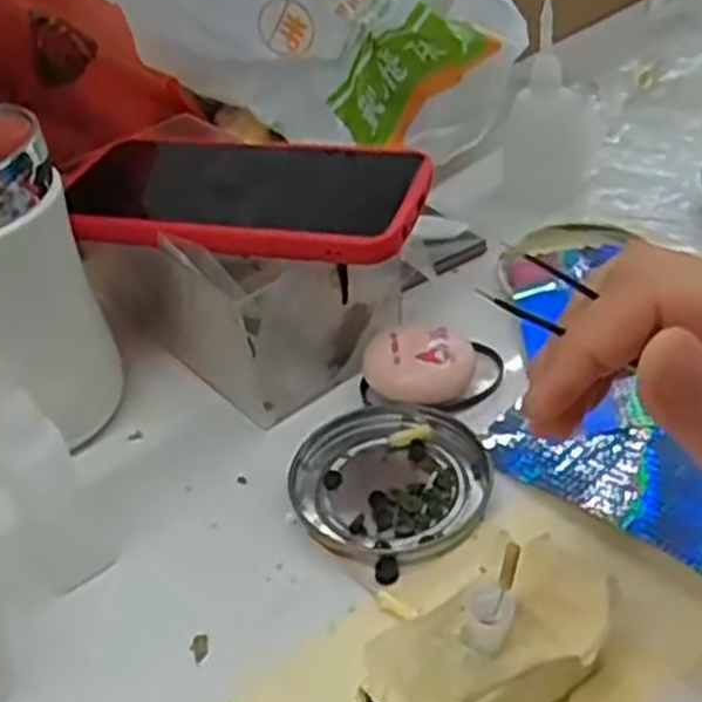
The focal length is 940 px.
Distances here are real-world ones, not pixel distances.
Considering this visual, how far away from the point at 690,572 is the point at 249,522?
0.165m

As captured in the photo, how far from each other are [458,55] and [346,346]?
0.190 m

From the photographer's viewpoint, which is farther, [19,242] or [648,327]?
[19,242]

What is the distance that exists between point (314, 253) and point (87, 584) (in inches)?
6.17

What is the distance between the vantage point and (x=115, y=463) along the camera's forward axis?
41.2 centimetres

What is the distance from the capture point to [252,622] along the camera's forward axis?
34.0 cm

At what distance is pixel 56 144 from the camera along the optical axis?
484 mm

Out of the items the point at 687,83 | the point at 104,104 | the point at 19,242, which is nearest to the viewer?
the point at 19,242

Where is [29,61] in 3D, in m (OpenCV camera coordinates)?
(-0.154, -0.139, 0.447)

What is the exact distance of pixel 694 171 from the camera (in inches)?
21.45

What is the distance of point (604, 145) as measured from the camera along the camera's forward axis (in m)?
0.588

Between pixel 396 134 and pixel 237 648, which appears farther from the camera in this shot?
pixel 396 134

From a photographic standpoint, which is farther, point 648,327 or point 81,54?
point 81,54

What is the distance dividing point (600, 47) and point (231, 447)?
50.2 cm

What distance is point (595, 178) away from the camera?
0.552 m

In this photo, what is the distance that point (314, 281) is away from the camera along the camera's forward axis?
41.2cm

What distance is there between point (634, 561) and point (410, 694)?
4.40 inches

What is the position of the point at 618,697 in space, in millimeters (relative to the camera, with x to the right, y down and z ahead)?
(85, 110, 303)

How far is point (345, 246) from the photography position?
0.378 m

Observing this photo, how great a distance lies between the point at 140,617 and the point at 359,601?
8.1cm

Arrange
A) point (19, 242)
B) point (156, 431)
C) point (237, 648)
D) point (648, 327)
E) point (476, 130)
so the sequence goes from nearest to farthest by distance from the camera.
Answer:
point (648, 327) → point (237, 648) → point (19, 242) → point (156, 431) → point (476, 130)

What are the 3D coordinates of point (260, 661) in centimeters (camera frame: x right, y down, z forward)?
(-3.1, 10.7, 32.6)

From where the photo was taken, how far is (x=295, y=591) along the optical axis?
34.8cm
